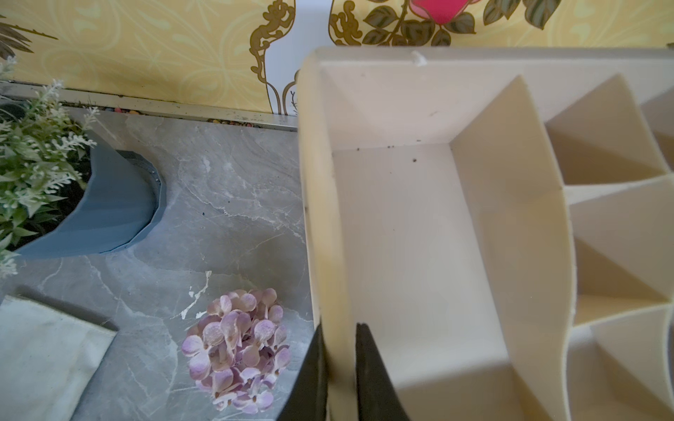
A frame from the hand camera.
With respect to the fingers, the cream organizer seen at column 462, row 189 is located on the right.
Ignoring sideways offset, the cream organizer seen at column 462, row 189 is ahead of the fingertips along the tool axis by 8.5 cm.
